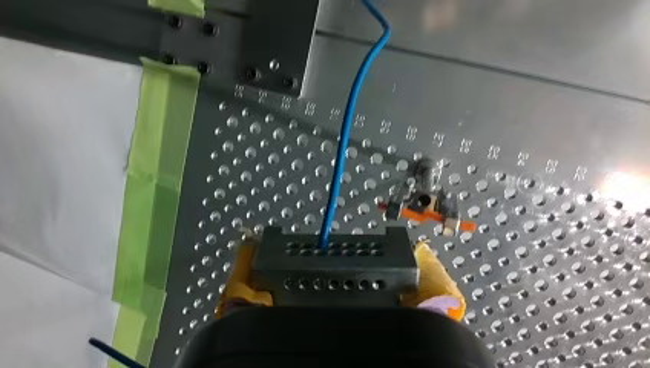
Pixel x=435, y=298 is 241 mm above the table.
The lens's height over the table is 351 mm.
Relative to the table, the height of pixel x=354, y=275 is 242 mm.
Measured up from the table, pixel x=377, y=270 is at 241 mm.
